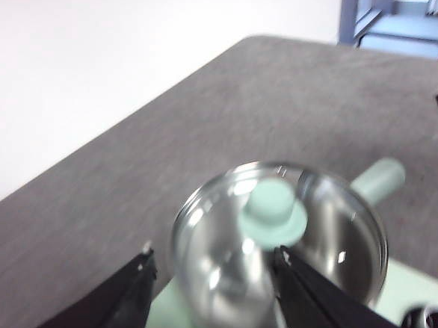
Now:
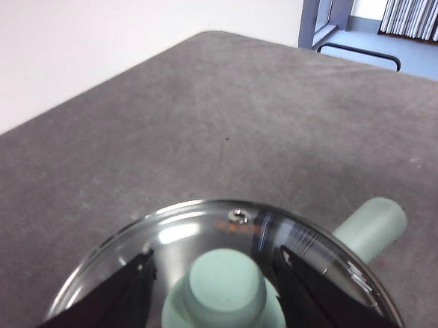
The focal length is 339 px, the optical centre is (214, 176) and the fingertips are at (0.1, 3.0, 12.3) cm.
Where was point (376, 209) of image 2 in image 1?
[381, 168]
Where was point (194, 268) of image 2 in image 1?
[254, 191]
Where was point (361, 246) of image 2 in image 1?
[368, 193]
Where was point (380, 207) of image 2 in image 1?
[385, 166]
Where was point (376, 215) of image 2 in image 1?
[381, 172]
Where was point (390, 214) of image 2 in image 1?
[392, 171]
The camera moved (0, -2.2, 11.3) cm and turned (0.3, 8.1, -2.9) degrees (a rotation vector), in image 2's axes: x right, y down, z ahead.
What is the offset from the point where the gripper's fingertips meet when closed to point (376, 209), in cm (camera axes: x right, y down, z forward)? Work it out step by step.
Match in image 1: (381, 168)
Lens distortion: small
Without the rotation = (381, 168) rotated by (-0.3, -8.1, 2.9) degrees = (325, 177)
Shift in x = 325 - 376 = -51 px
Pixels from centre = 325 - 214 = 111 px
Depth = (focal length · move right - pixels from centre · move ahead) / shift = (339 · 0 - 111 · 11.3) / (-51) = (0 - 1254.3) / (-51) = -1254.3 / (-51) = 24.6 cm
Right of the camera = (x - centre x) · depth / focal length = (376 - 214) · 24.6 / 339 = 11.8 cm
Down from the camera = (y - centre y) · depth / focal length = (209 - 176) · 24.6 / 339 = 2.4 cm
Offset = (right, down, depth) - fingertips = (11.8, 2.4, 24.6) - (0.1, 3.0, 12.3) = (11.7, -0.6, 12.3) cm
Would closing now pinch that exact spot? no
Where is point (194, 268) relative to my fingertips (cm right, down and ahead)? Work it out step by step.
Match in image 1: (254, 191)
Lens distortion: small
Without the rotation = (254, 191) rotated by (-0.3, -8.1, 2.9) degrees = (205, 193)
Shift in y = 193 - 268 = -75 px
Pixels from centre = 193 - 176 = 17 px
Depth = (focal length · move down - pixels from centre · move ahead) / shift = (339 · (-2.2) - 17 · 11.3) / (-75) = (-745.8 - 192.1) / (-75) = -937.9 / (-75) = 12.5 cm
Right of the camera = (x - centre x) · depth / focal length = (194 - 214) · 12.5 / 339 = -0.7 cm
Down from the camera = (y - centre y) · depth / focal length = (268 - 176) · 12.5 / 339 = 3.4 cm
Offset = (right, down, depth) - fingertips = (-0.7, 3.4, 12.5) - (0.1, 3.0, 12.3) = (-0.8, 0.4, 0.2) cm
Would closing now pinch that exact spot? yes
